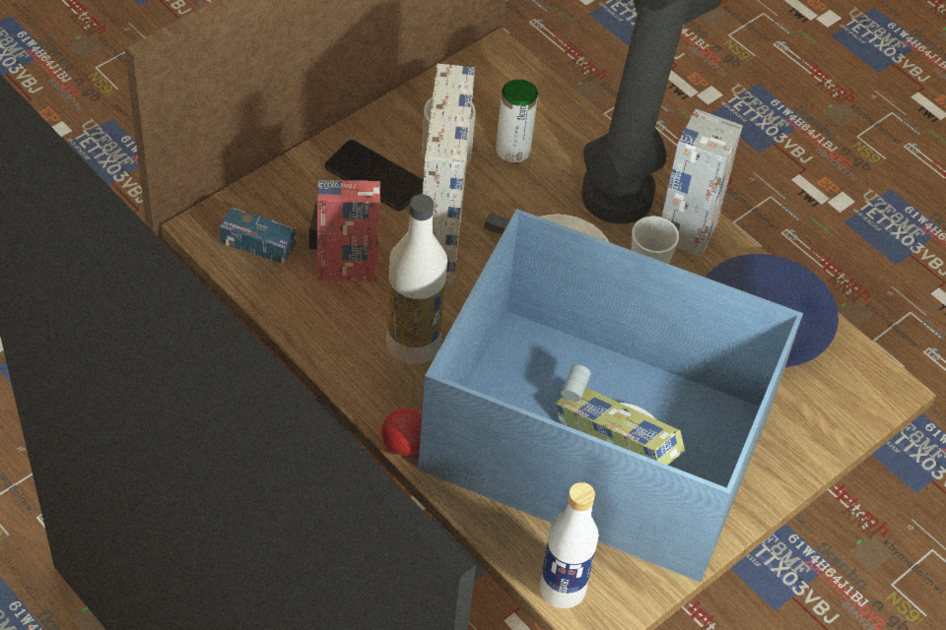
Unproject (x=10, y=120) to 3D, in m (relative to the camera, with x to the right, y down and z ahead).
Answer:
(-0.520, -0.219, 2.130)

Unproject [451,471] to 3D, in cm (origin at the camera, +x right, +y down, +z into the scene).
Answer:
(-2.8, 20.5, 248.7)

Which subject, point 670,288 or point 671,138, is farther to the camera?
point 671,138

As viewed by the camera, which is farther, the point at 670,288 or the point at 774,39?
the point at 774,39

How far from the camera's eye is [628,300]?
2556 mm

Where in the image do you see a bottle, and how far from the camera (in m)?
(570, 550), 2.297 m

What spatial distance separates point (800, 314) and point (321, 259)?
0.68m

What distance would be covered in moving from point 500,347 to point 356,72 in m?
0.50

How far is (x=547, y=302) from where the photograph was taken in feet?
8.63

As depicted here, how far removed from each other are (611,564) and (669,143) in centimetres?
158.8

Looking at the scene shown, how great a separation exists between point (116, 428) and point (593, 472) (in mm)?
620

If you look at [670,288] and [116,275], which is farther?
[670,288]

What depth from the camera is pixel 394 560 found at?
190.3 centimetres

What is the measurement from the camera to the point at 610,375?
2.63 metres

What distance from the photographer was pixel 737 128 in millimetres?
2632

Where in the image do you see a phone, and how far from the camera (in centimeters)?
(375, 168), 282.3 centimeters

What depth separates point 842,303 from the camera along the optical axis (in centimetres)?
365.0

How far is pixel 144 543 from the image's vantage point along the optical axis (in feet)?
8.69

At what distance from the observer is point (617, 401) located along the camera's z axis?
2.60 m
